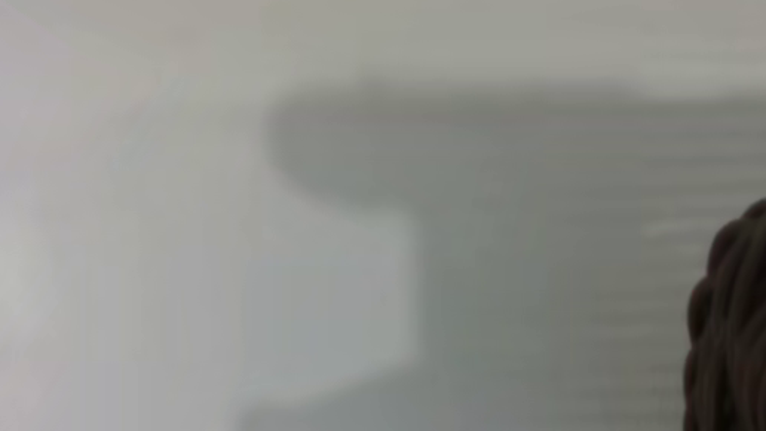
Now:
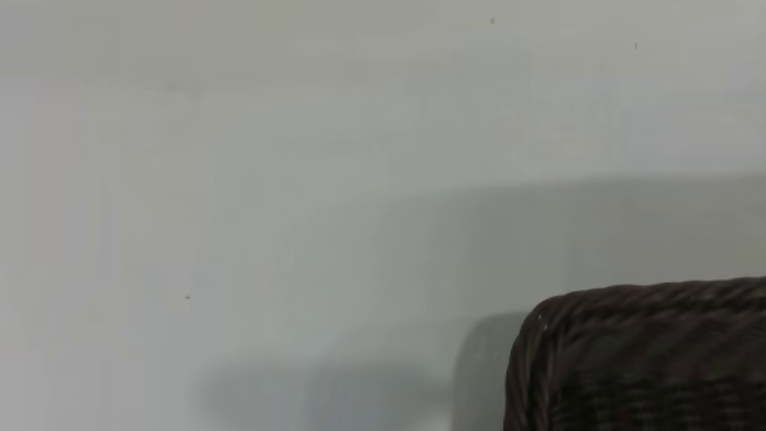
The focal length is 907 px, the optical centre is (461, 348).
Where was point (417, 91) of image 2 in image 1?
out of view
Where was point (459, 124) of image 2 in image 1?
out of view
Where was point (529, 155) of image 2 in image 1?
out of view
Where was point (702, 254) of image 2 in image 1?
out of view
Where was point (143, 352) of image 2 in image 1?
[95, 125]
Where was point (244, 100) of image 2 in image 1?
out of view
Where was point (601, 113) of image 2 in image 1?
out of view
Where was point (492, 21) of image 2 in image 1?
out of view
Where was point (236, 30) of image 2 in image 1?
out of view
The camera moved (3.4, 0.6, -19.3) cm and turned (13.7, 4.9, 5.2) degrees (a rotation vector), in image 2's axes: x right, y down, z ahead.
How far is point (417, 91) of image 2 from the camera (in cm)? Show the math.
Same point in image 1: out of view, so can't triangulate
Estimated depth ≈ 44.0 cm
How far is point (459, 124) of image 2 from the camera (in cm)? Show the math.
Same point in image 1: out of view, so can't triangulate
Estimated depth ≈ 44.1 cm
